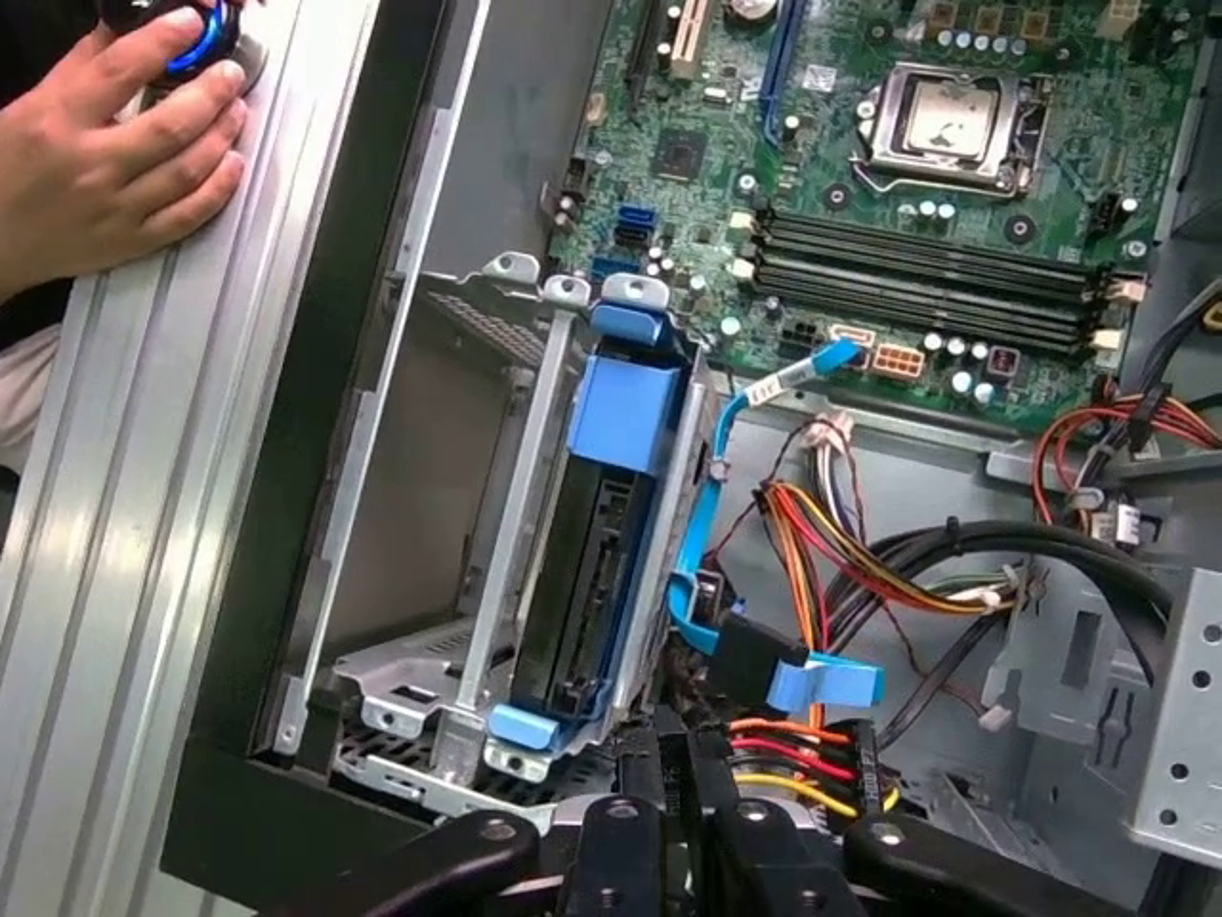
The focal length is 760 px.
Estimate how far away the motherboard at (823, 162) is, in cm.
32.6
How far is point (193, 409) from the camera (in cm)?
40.3
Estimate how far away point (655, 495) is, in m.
0.20
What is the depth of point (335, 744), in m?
0.19
